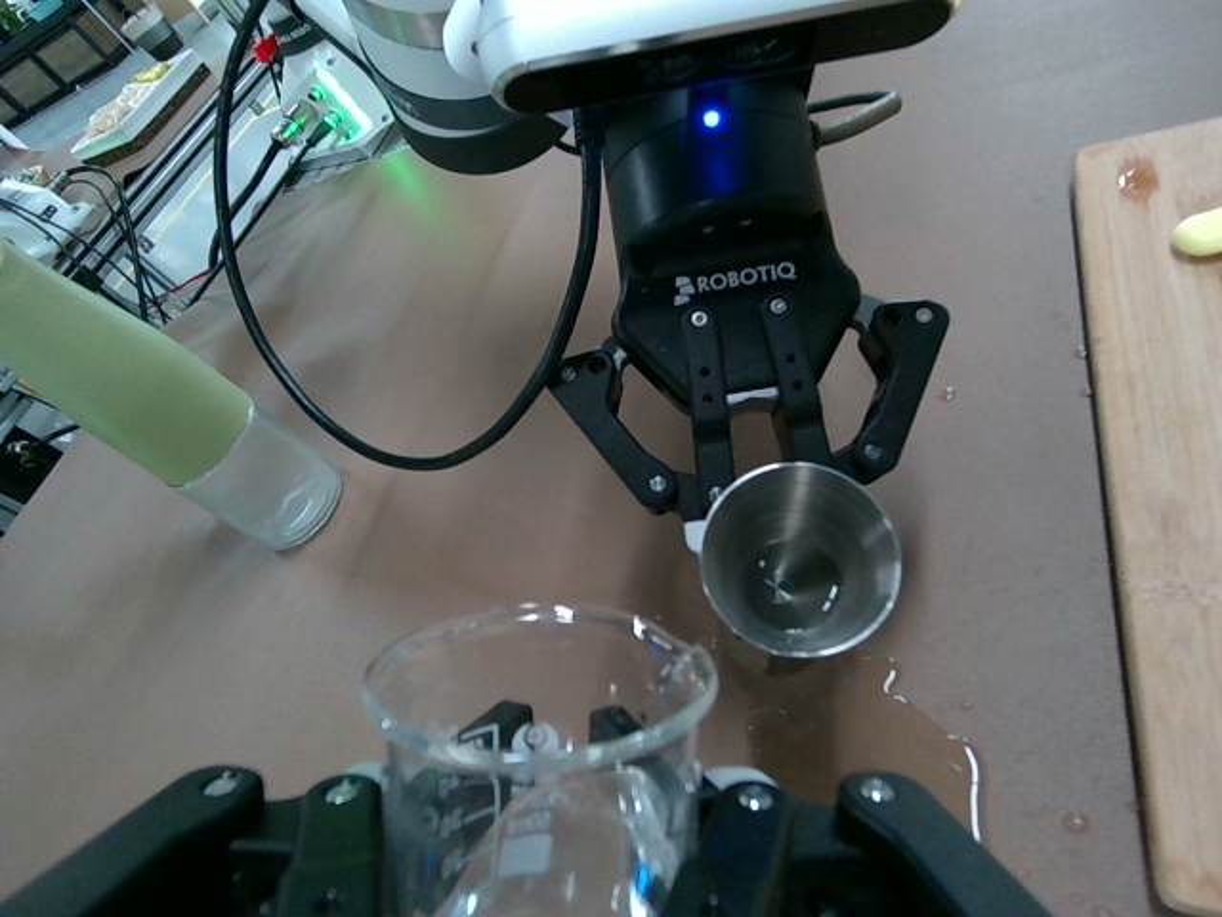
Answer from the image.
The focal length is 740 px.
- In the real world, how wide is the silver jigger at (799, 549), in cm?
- roughly 4.7 cm
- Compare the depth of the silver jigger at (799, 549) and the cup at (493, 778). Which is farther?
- The silver jigger lies farther out.
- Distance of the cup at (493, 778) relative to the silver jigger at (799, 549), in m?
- They're about 0.112 m apart.
